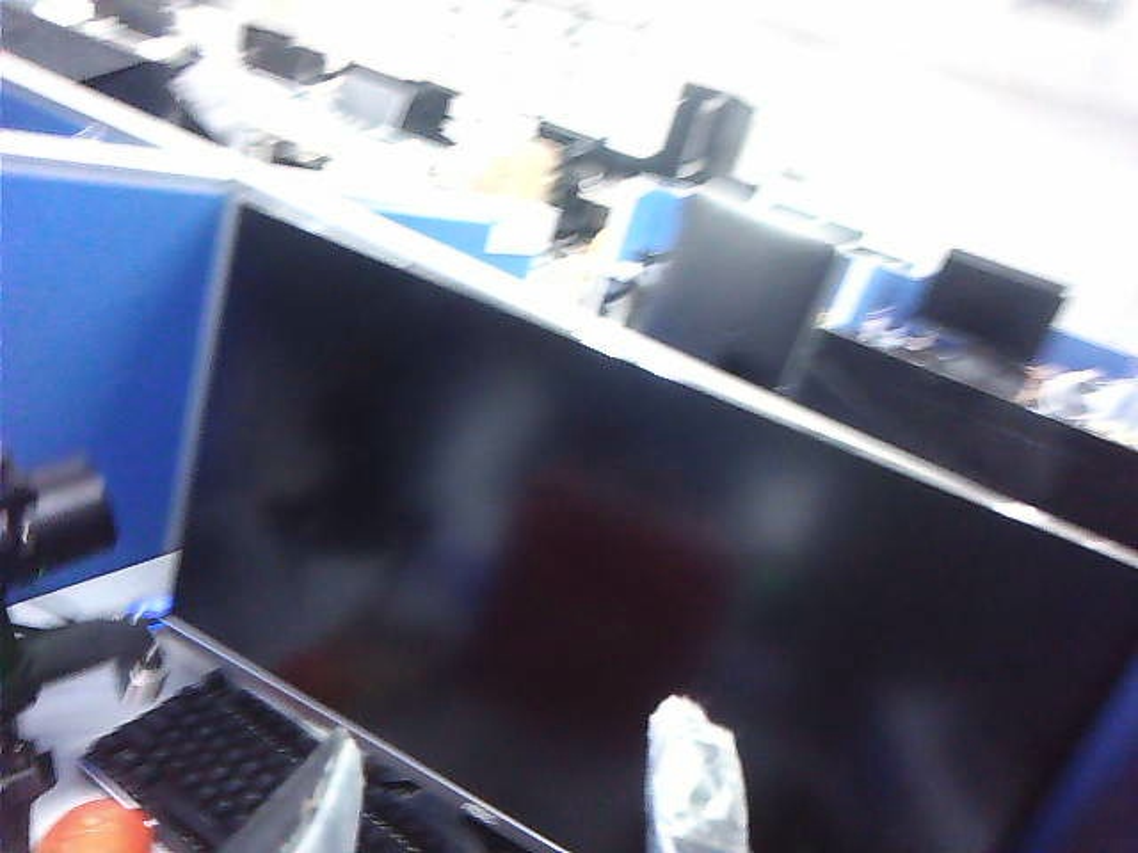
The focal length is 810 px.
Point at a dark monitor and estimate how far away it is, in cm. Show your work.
Location: (484, 532)
Opposite edges: (203, 419), (1047, 785)
Span in the image = √((1047 - 203)² + (785 - 419)²) = 920 px
Actual span ≈ 60.8 cm
Distance from the camera = focal length × actual span / span in the image = 810 × 60.8 / 920 = 53.5 cm
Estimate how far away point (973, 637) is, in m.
0.463
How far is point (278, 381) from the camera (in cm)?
58.1
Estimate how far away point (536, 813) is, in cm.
58.4
